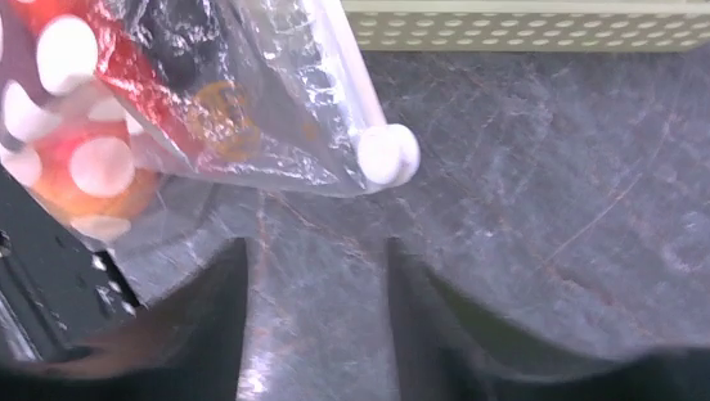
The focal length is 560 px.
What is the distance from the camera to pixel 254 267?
327 millimetres

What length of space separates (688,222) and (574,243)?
0.07 meters

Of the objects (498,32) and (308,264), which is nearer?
(498,32)

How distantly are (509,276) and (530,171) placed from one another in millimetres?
65

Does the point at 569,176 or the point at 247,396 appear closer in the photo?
the point at 247,396

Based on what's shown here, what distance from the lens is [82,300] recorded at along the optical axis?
1.040 ft

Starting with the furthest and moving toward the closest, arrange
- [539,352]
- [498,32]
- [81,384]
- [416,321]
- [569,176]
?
[569,176] → [498,32] → [416,321] → [539,352] → [81,384]

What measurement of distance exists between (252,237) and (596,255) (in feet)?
0.68

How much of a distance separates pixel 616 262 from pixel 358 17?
0.21 m

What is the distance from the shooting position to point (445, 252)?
33.6 centimetres

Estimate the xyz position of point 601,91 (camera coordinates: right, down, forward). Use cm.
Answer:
(15.2, -6.8, 35.0)

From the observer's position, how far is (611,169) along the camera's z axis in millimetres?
347

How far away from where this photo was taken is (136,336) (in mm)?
81

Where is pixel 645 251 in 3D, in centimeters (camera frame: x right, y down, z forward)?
(17.4, 3.0, 34.5)

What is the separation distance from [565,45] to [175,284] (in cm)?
26.7

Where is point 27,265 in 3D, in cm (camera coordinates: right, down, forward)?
(-19.2, 3.8, 31.5)

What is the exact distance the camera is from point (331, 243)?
0.33 m

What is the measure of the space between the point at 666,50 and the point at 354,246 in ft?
0.74

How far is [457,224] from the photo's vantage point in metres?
0.34

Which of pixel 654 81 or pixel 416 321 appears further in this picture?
pixel 654 81

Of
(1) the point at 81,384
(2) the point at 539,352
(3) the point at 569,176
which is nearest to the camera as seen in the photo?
(1) the point at 81,384

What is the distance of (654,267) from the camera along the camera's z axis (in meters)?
0.34

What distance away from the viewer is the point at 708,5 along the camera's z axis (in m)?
0.27
